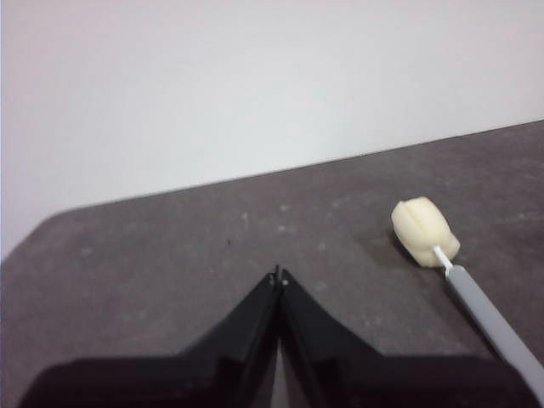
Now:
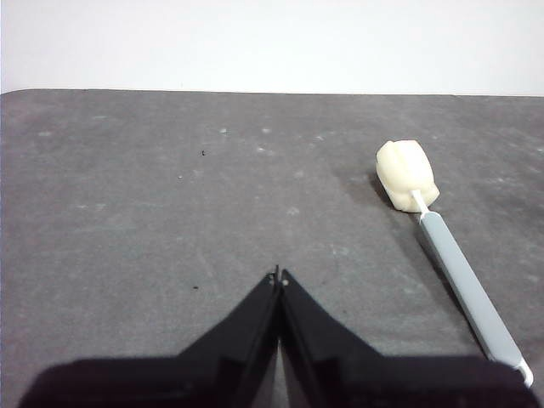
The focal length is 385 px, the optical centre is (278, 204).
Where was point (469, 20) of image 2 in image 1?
[456, 68]
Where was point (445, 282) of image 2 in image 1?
[484, 337]
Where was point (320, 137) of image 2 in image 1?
[336, 204]
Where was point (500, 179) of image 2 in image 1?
[521, 215]
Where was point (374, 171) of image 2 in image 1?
[393, 231]
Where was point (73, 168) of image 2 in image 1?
[115, 280]
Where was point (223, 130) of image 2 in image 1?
[245, 215]
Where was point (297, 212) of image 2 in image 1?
[324, 286]
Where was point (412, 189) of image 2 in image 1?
[432, 245]
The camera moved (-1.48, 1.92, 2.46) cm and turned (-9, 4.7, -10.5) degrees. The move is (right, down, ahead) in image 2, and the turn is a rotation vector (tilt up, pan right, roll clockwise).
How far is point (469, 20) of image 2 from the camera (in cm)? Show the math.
Match in image 1: (456, 68)
Lens distortion: small
With the camera's turn undone = (456, 68) rotated by (9, -4.7, 10.5) degrees = (456, 36)
Disparity in y = 36 - 20 = 16 px
Pixels from centre = 36 - 204 = -168 px
Depth = (focal length × move down - pixels from centre × move ahead) / disparity = (385 × 1.92 - (-168) × 2.46) / 16 = (739.2 - (-413.28)) / 16 = 1152.48 / 16 = 72.0 cm
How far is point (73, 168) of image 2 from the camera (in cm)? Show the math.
Match in image 1: (115, 280)
Lens distortion: small
With the camera's turn undone = (115, 280) rotated by (9, -4.7, 10.5) degrees = (73, 186)
Disparity in y = 186 - 168 = 18 px
Pixels from centre = 186 - 204 = -18 px
Depth = (focal length × move down - pixels from centre × move ahead) / disparity = (385 × 1.92 - (-18) × 2.46) / 18 = (739.2 - (-44.28)) / 18 = 783.48 / 18 = 43.5 cm
